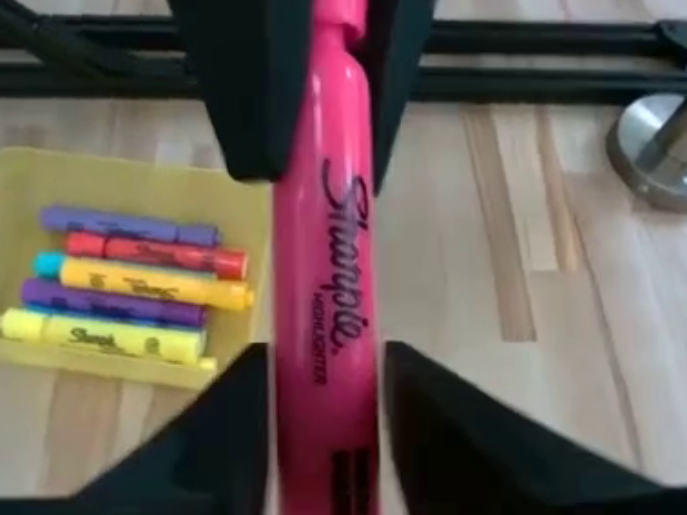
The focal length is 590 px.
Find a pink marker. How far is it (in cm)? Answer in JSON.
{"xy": [323, 196], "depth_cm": 9.2}
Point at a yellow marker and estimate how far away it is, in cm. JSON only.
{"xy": [113, 338], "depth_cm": 34.6}
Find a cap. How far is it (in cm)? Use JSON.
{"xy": [20, 323], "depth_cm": 34.9}
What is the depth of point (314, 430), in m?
0.091
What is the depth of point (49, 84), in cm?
46.4
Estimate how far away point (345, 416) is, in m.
0.091
